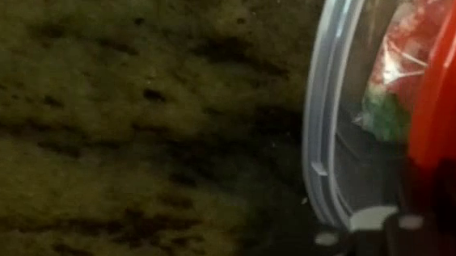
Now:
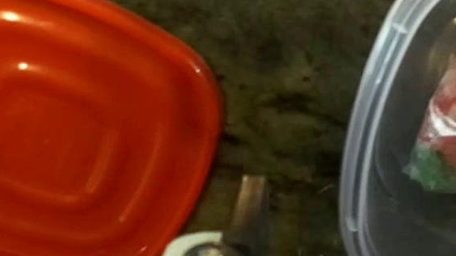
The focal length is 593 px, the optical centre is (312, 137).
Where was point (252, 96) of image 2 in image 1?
[178, 43]
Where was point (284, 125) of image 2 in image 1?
[216, 77]
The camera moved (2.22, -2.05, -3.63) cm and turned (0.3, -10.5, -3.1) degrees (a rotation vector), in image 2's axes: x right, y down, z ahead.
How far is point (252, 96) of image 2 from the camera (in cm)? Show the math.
In image 1: (178, 43)
Lens distortion: small
Corrected for the turn = (178, 43) rotated by (-0.3, 10.5, 3.1) degrees = (294, 44)
Disparity in y = 44 − 96 = -52 px
Pixels from centre = 44 − 137 = -93 px
Depth = (focal length × move down − pixels from centre × move ahead) / disparity = (593 × (-2.05) − (-93) × (-3.63)) / (-52) = (-1215.65 − 337.59) / (-52) = -1553.24 / (-52) = 29.9 cm
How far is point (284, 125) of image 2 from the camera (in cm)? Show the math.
In image 1: (216, 77)
Lens distortion: small
Corrected for the turn = (216, 77) rotated by (-0.3, 10.5, 3.1) degrees = (329, 79)
Disparity in y = 79 − 125 = -46 px
Pixels from centre = 79 − 137 = -58 px
Depth = (focal length × move down − pixels from centre × move ahead) / disparity = (593 × (-2.05) − (-58) × (-3.63)) / (-46) = (-1215.65 − 210.54) / (-46) = -1426.19 / (-46) = 31.0 cm
